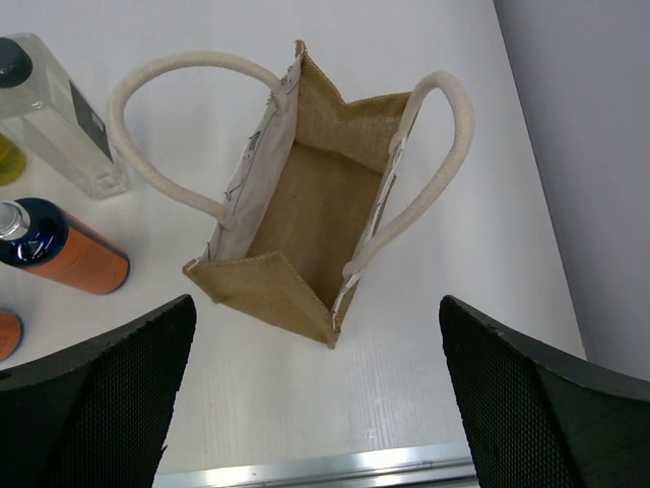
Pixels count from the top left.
tcp to the canvas bag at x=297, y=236 along the approach axis, how far
Don't use digits.
twenty-two centimetres
What distance lies between the dark cap and the tips of the gripper? Don't use digits.
thirty-one centimetres
Check: the canvas bag lies to the left of the end effector?
yes
